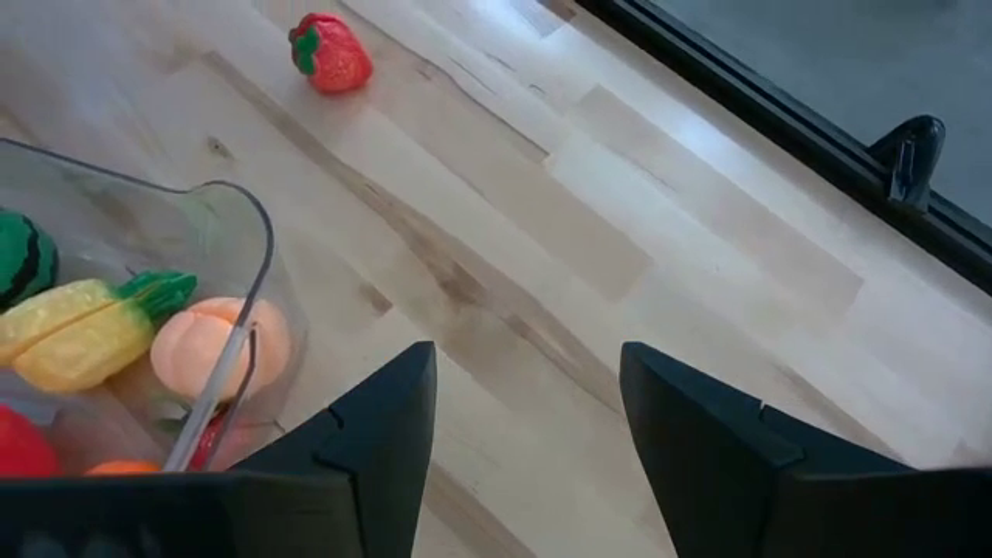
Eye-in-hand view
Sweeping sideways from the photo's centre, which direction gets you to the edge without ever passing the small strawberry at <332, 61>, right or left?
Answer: Right
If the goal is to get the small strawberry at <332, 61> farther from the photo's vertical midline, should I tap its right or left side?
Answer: Right
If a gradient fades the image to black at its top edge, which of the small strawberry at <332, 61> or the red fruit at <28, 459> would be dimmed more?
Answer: The small strawberry
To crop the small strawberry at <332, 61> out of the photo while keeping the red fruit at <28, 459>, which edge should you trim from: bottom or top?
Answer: Top
